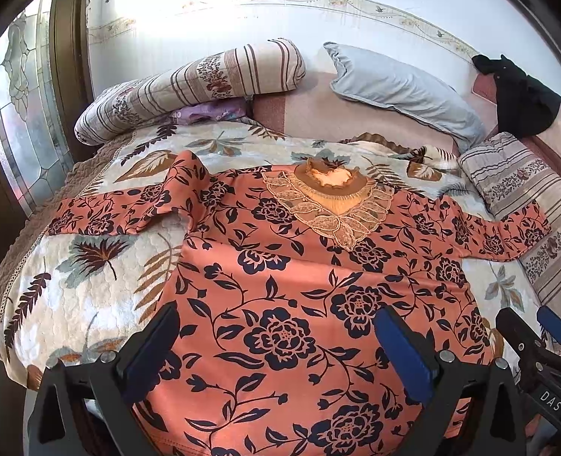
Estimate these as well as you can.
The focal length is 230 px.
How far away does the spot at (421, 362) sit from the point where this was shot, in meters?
Estimated at 0.060 m.

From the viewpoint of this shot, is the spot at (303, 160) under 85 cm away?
Yes.

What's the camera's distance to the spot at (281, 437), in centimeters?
Roughly 15.6 cm.

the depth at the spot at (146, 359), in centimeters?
Approximately 6.6 cm.

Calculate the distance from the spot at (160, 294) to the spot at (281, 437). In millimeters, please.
I'd say 223 mm.

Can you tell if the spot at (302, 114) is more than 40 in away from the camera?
No.

